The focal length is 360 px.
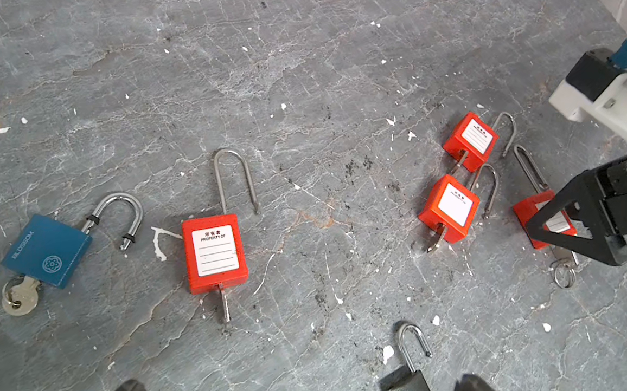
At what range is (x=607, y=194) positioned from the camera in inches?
10.94

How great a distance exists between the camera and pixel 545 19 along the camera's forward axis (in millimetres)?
550

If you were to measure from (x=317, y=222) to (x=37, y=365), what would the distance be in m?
0.204

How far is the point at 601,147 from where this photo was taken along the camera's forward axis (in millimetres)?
463

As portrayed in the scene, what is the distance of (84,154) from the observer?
26.7cm

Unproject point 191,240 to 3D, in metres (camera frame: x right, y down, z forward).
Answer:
(-0.084, 0.028, 0.246)

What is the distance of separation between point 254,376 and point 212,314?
4.8 centimetres

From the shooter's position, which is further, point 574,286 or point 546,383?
point 574,286

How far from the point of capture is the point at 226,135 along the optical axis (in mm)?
310

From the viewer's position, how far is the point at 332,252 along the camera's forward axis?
29.7 cm

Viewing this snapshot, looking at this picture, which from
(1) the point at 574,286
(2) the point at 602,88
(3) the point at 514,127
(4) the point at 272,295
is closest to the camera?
(4) the point at 272,295

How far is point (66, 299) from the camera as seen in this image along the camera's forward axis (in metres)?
0.228

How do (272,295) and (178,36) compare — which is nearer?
(272,295)

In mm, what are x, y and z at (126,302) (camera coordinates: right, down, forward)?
(-125, 66, 238)

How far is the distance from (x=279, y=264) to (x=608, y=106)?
28.0 centimetres

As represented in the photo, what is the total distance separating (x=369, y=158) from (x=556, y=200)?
15.8cm

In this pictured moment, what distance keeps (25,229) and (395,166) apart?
29.3 centimetres

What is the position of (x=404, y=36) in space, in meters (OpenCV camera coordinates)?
(0.107, -0.176, 0.434)

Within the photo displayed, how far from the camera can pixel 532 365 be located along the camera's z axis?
0.310 metres

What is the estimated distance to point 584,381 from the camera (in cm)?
31.9

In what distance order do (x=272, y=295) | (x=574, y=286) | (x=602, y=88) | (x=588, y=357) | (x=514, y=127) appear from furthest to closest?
(x=514, y=127) → (x=574, y=286) → (x=588, y=357) → (x=602, y=88) → (x=272, y=295)

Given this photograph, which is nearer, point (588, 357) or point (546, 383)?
point (546, 383)

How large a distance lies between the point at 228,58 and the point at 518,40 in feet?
1.316
